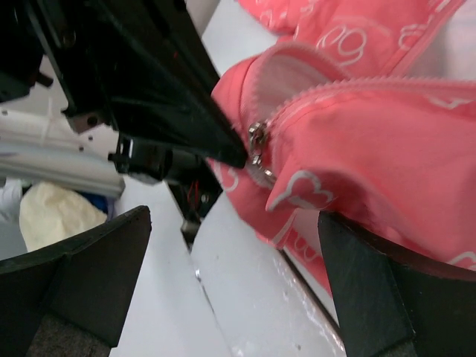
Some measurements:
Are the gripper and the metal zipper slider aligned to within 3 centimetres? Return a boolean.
false
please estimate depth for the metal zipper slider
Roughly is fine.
approx. 12 centimetres
